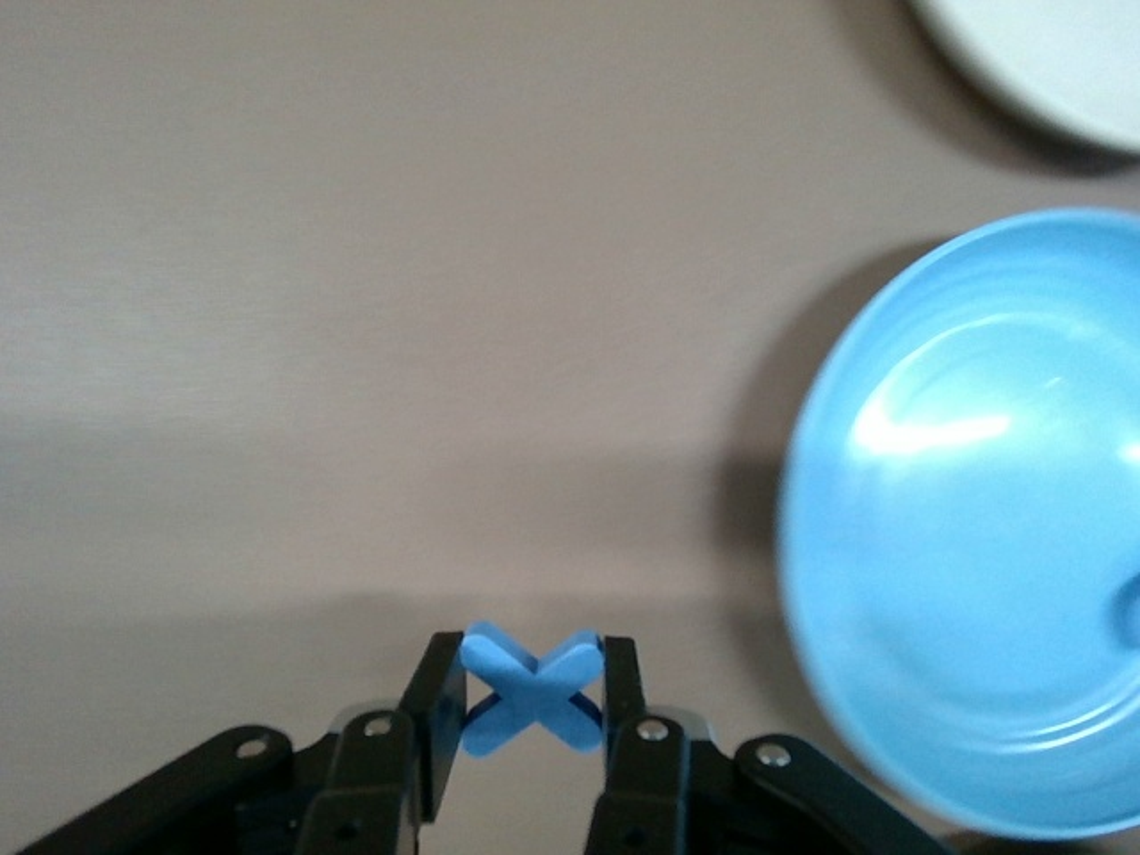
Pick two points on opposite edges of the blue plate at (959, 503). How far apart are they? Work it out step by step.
True size ≈ 18.0 cm
Edges: (960, 237), (960, 820)
Size in the image = 820 - 237 = 583 px
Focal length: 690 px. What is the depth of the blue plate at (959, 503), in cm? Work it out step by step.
Distance from the camera = focal length × true size / size in the image = 690 × 18.0 / 583 = 21.3 cm
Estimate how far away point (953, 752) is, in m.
0.227
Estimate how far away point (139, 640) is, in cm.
20.3
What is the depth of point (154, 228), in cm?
20.2
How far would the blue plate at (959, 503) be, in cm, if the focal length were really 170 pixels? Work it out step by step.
Distance from the camera = focal length × true size / size in the image = 170 × 18.0 / 583 = 5.2 cm
